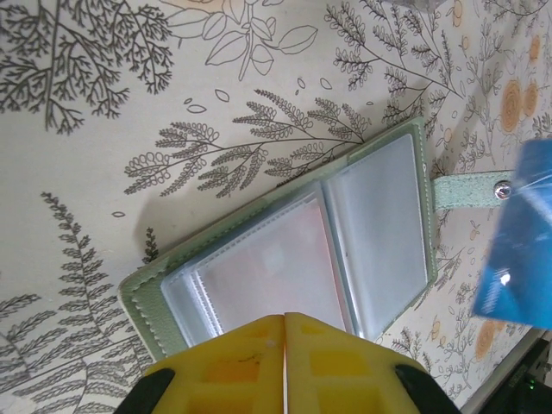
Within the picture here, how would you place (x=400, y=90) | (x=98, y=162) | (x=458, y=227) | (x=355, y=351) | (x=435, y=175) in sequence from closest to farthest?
(x=355, y=351)
(x=98, y=162)
(x=400, y=90)
(x=435, y=175)
(x=458, y=227)

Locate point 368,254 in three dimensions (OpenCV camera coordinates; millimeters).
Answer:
(44, 23, 165)

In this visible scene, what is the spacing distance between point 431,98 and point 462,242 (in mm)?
112

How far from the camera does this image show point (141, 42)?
0.303 feet

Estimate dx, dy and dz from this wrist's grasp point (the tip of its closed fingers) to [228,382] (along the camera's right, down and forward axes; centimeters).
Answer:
(-1.1, -0.3, -3.3)

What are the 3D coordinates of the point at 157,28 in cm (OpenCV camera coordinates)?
(-3.4, -5.1, 9.4)

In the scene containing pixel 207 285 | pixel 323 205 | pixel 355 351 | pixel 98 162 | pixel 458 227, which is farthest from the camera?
pixel 458 227

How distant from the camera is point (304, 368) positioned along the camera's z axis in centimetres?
6.4

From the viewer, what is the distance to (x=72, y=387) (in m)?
0.096

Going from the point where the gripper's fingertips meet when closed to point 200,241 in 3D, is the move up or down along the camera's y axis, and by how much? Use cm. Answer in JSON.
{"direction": "up", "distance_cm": 2.3}

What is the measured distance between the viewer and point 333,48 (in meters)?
0.135

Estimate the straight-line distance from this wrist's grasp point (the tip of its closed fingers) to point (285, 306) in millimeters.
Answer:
41

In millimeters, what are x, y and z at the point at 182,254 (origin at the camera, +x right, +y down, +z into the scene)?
(-31, 15, 107)

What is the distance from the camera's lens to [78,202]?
89 millimetres

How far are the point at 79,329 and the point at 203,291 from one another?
0.120 ft

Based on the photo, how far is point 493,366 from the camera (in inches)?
13.19

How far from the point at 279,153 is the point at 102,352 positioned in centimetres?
8.7

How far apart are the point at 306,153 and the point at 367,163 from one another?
0.035 meters

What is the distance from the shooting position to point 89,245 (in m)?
0.093

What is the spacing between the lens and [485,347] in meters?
0.309

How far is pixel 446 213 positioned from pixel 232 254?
0.161m

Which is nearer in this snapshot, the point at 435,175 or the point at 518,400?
the point at 435,175

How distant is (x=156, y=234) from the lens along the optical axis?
0.340 ft

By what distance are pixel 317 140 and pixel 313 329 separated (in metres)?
0.081

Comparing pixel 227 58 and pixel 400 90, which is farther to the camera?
pixel 400 90

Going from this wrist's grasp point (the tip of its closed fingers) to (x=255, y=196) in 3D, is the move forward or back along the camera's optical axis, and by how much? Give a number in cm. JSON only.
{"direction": "forward", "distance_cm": 3.0}
